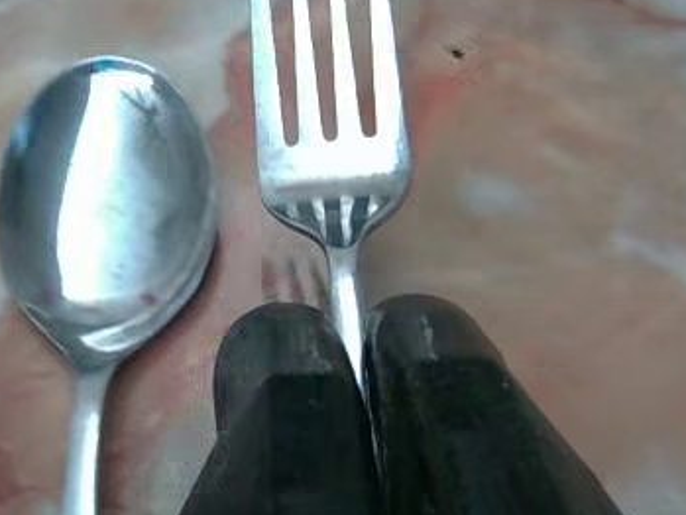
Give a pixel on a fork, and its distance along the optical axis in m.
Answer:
(335, 168), 0.134 m

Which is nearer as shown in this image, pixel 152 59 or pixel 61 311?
pixel 61 311

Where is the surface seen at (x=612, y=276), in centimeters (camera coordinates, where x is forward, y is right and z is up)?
(15.5, 4.9, -0.4)

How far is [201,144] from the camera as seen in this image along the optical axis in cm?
14.9

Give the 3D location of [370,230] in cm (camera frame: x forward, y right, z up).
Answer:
(13.3, 0.4, 0.4)

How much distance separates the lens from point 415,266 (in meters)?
0.152

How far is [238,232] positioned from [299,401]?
82 mm

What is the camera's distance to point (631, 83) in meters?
0.186

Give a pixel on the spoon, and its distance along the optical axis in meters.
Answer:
(107,209), 0.133 meters

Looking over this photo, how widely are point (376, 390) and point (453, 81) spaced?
0.111 metres

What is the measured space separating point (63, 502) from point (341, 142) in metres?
0.074

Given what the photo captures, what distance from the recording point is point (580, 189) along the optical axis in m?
0.167

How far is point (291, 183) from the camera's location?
13.3cm

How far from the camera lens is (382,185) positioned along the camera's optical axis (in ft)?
0.439

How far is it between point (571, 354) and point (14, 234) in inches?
3.96

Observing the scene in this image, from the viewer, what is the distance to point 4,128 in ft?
0.557

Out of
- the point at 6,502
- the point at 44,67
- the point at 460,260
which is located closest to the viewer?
the point at 6,502

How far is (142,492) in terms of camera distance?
0.122m
